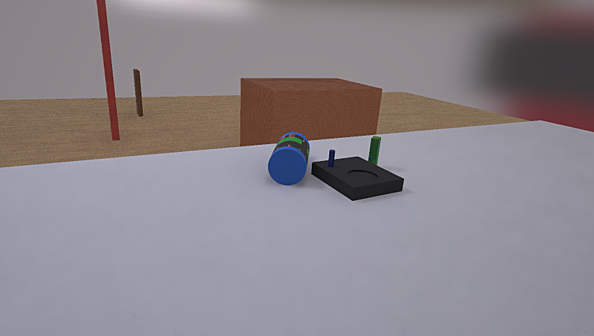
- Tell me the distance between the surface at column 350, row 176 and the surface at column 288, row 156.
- Roughly 0.097 meters.
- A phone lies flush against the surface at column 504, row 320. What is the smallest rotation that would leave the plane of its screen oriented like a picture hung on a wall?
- Roughly 90°.
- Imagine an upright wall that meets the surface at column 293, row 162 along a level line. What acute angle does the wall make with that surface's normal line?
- Roughly 90°.
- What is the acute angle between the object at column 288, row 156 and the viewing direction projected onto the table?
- Roughly 4°.
